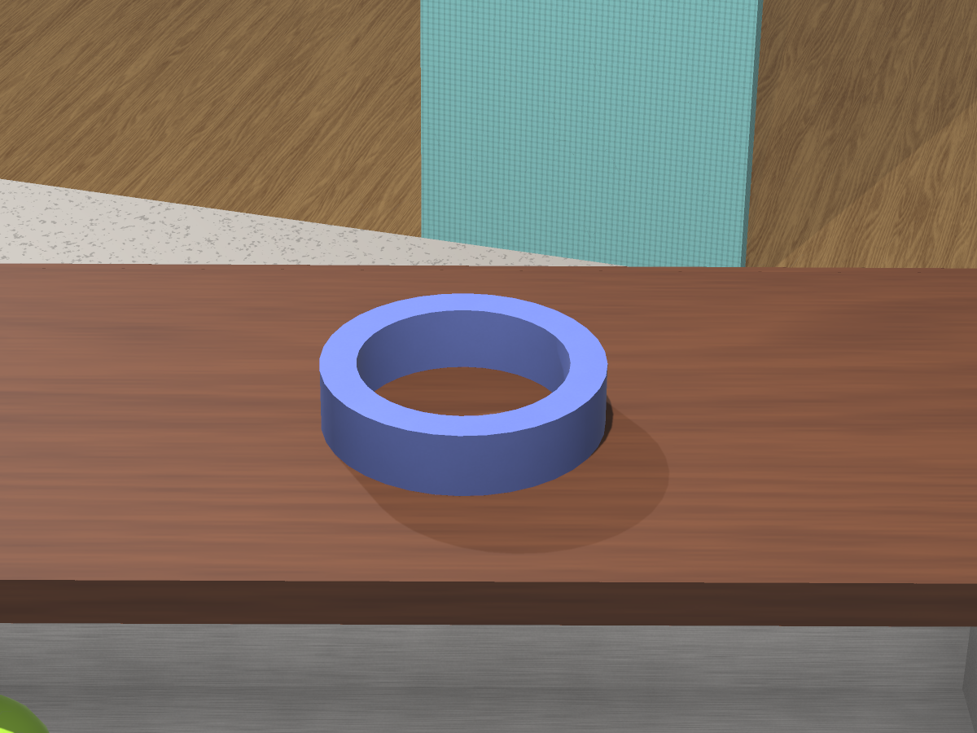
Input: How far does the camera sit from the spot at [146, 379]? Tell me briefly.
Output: Looking through the camera, the spot at [146, 379] is about 923 millimetres away.
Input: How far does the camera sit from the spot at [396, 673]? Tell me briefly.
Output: Looking through the camera, the spot at [396, 673] is about 950 millimetres away.
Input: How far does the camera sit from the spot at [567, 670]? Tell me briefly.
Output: Looking through the camera, the spot at [567, 670] is about 950 millimetres away.
